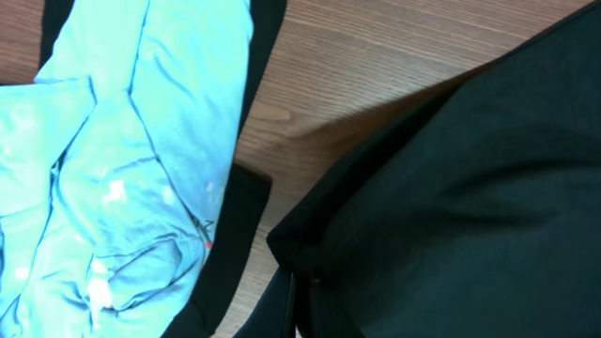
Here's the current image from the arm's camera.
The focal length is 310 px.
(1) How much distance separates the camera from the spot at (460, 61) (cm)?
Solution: Roughly 30.1 cm from the viewpoint.
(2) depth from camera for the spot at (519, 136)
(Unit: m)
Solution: 0.272 m.
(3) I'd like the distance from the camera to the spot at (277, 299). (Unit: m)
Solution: 0.069 m from the camera.
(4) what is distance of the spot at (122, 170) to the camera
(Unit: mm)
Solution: 307 mm or so.
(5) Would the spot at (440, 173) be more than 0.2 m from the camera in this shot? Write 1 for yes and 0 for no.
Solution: 1
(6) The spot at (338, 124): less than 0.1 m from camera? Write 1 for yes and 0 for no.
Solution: 0
